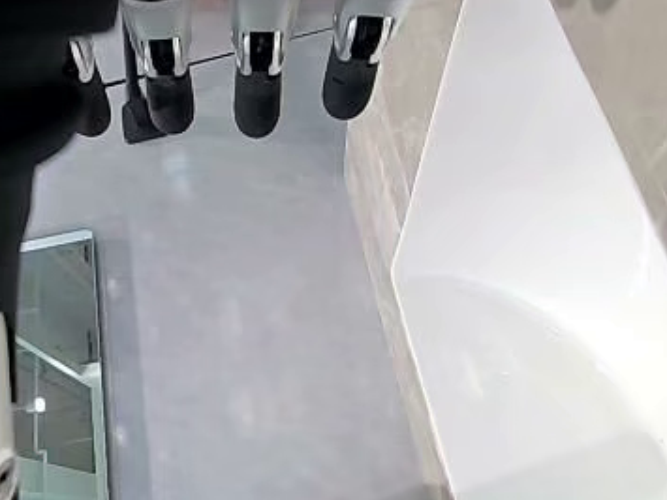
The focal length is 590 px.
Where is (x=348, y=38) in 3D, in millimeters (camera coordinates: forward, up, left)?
(153, 50, -2)

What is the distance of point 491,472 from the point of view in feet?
1.450

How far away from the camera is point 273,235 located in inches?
28.32

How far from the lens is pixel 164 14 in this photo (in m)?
0.134

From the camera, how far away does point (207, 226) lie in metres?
0.731

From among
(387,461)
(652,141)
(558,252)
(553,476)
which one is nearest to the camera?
(652,141)

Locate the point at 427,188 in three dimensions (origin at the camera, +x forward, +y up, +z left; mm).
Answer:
(374, 35, -53)

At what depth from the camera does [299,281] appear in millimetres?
686

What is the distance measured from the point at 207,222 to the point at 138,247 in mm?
94

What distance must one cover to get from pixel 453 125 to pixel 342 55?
17.1cm

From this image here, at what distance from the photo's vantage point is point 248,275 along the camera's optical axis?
694 millimetres

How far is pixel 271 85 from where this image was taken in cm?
17.5

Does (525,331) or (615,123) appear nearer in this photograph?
(615,123)

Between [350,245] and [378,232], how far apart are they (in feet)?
0.345

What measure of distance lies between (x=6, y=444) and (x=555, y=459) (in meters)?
0.425

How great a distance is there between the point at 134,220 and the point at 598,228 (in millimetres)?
572

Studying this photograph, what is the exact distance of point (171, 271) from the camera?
2.310 ft

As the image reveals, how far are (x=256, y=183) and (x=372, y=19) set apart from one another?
2.043 feet

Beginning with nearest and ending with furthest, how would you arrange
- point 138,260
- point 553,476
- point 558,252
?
point 558,252
point 553,476
point 138,260

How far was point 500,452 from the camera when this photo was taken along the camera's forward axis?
446mm

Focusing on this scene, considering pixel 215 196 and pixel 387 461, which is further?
pixel 215 196

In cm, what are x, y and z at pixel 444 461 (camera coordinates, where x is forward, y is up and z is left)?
(45.9, -16.2, -8.3)

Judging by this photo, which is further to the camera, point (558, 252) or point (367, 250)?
point (367, 250)
